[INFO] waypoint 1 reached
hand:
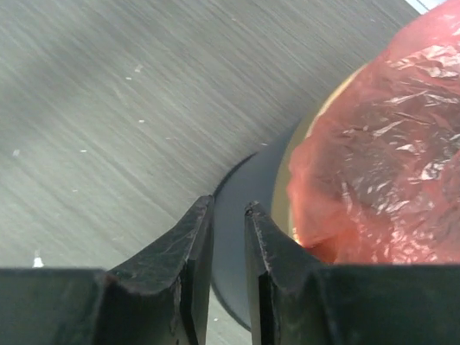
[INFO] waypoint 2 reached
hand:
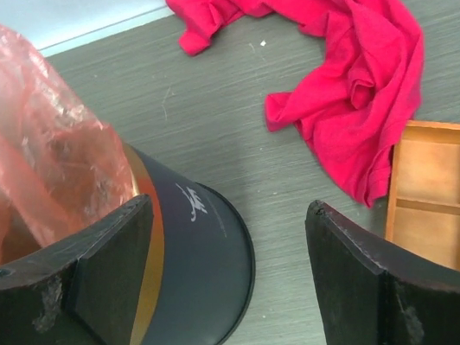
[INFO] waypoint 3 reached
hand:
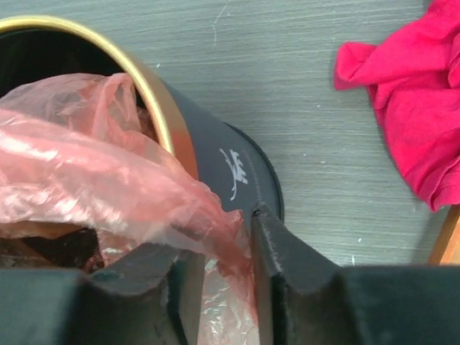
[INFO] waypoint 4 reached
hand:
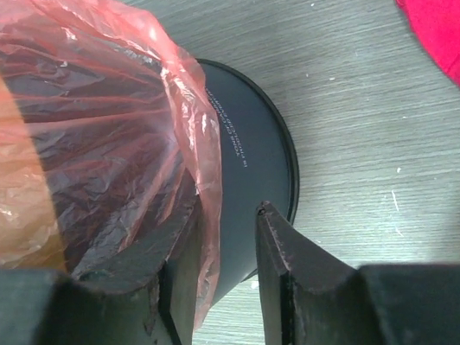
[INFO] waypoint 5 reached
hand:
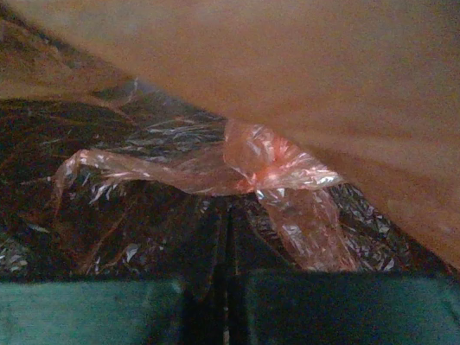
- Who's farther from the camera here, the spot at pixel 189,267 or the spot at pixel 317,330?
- The spot at pixel 189,267.
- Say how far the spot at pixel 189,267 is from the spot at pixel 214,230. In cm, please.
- About 2.8 centimeters.
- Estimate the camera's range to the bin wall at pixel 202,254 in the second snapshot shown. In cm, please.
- About 31.8 centimeters.
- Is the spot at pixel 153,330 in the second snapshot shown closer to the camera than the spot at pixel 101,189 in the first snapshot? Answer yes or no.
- Yes.
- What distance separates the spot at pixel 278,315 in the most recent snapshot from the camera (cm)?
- About 3.2 centimeters.
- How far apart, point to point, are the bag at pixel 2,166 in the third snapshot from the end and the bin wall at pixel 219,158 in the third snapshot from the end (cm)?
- About 15.6 centimeters.
